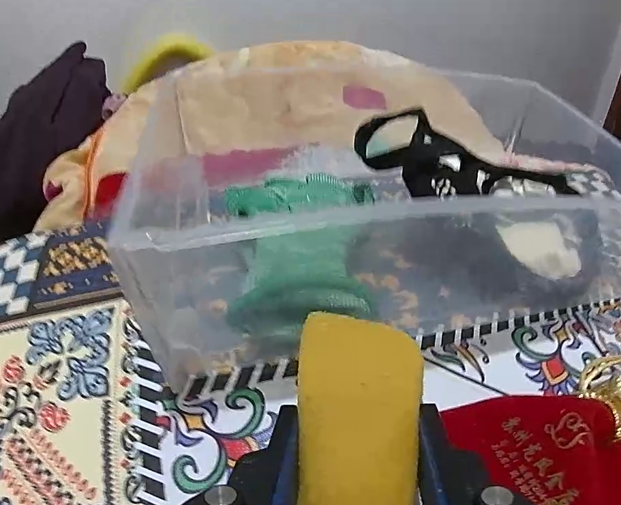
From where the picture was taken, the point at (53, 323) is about 7 in away.
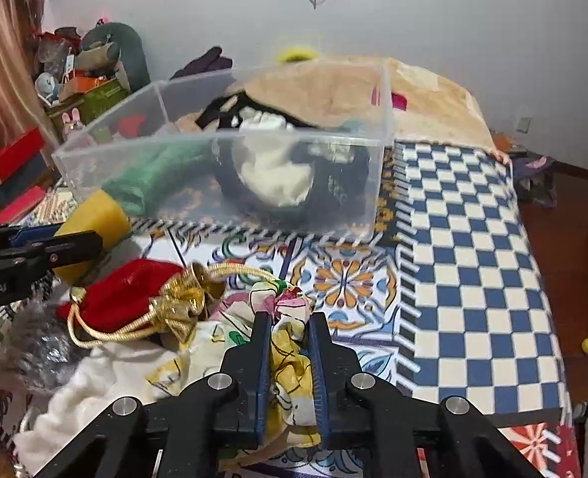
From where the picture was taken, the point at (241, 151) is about 6 in away.
